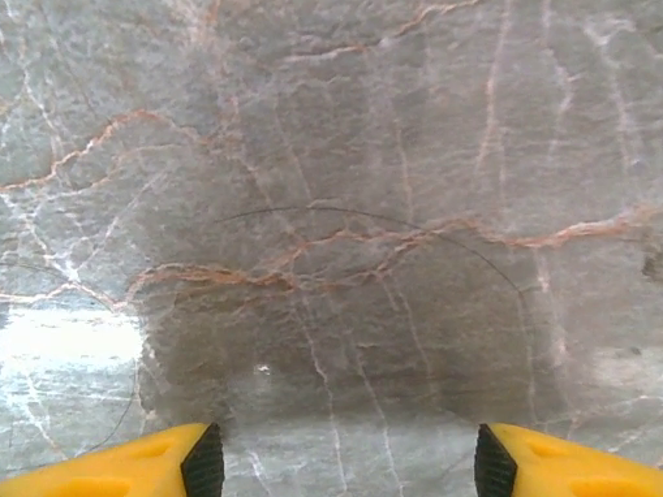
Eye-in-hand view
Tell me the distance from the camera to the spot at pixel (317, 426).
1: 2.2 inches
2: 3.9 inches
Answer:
2
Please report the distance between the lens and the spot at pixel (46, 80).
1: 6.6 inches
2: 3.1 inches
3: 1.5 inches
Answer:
2
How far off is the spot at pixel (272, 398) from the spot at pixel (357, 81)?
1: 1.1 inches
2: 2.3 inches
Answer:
2
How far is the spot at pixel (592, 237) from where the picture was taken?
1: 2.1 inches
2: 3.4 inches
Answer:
2
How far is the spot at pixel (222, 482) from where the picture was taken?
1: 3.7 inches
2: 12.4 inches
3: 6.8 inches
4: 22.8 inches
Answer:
1
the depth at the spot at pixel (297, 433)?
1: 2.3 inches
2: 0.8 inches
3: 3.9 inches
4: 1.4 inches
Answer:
3
